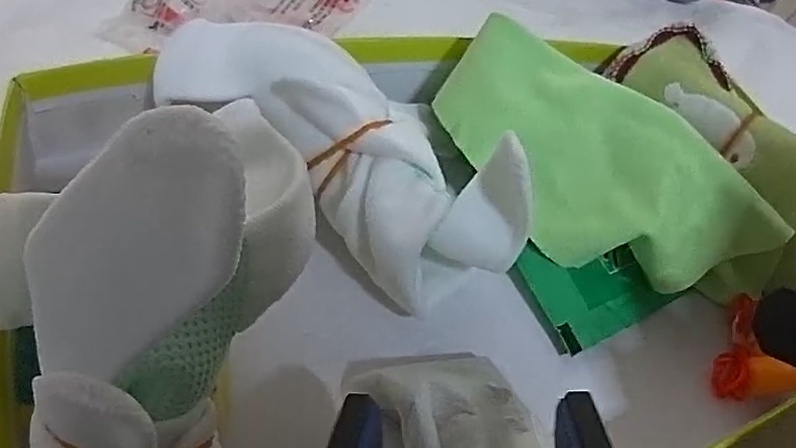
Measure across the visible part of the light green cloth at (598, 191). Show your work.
Real size ≈ 5.8 cm
Edges: (558, 264), (650, 99)
Apparent size = √((650 - 558)² + (264 - 99)²) = 189 px
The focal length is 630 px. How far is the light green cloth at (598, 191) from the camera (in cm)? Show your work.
Distance from the camera = focal length × real size / apparent size = 630 × 5.8 / 189 = 19.3 cm
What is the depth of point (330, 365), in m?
0.154
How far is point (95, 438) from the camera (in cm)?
8.3
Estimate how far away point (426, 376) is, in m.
0.139
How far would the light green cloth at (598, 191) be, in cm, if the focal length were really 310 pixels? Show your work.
Distance from the camera = focal length × real size / apparent size = 310 × 5.8 / 189 = 9.5 cm
